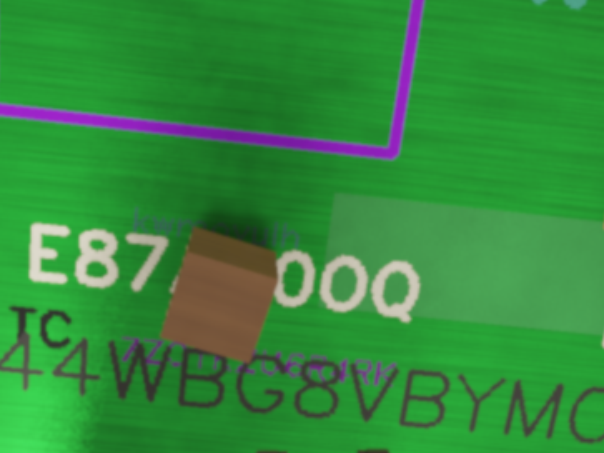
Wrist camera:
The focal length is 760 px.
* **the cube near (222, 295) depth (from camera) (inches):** 8.9
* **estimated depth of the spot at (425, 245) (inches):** 10.1
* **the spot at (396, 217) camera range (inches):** 10.0
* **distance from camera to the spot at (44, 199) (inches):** 9.6
